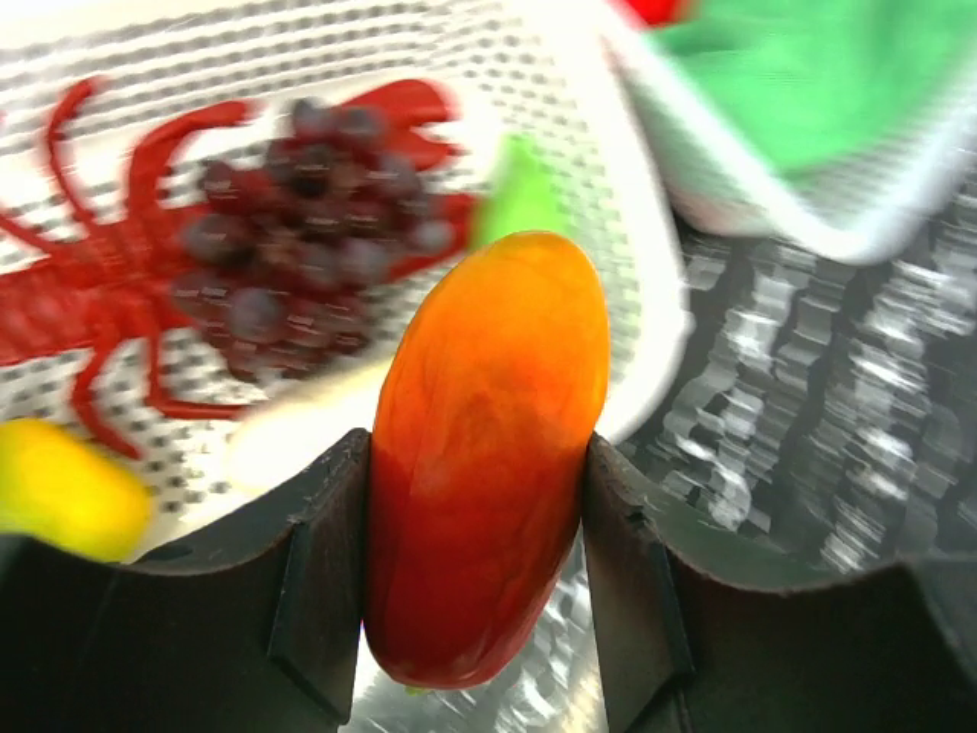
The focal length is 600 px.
### i need the depth for the red lobster
Reply in plain English.
From where the picture was taken, the red lobster is about 249 millimeters away.

### Length of the orange-red fruit? Reply in plain English.
Based on the photo, the length of the orange-red fruit is estimated at 103 millimeters.

### Tell me the width of the orange-red fruit in the real world. Reply in plain English.
Measured across, the orange-red fruit comes to 47 millimeters.

### Of the purple grapes and the orange-red fruit, which lies nearer to the camera? Reply in plain English.
Of the purple grapes and the orange-red fruit, the one in front from the camera's view is the orange-red fruit.

### Estimate depth: the white basket. Reply in plain English.
From the look of it, the white basket is 266 millimeters from the camera.

